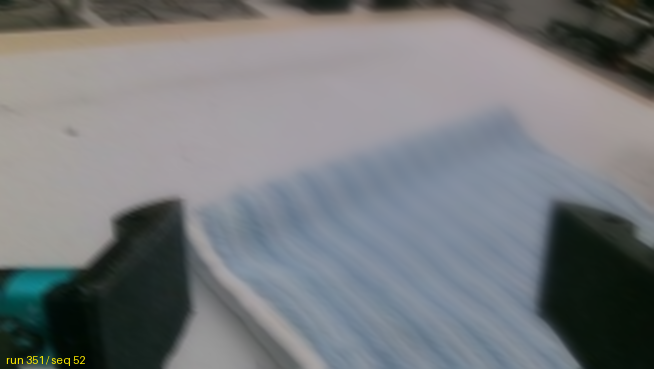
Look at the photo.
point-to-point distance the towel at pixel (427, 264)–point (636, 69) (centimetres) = 355.9
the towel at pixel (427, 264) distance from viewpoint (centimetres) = 23.2
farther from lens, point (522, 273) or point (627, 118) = point (627, 118)
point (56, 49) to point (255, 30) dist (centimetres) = 16.1
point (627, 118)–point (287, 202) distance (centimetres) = 39.9
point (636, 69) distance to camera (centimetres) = 315.7
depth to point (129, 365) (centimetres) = 7.2
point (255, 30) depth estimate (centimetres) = 42.2
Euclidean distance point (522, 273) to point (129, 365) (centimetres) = 21.4
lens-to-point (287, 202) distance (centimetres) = 23.0
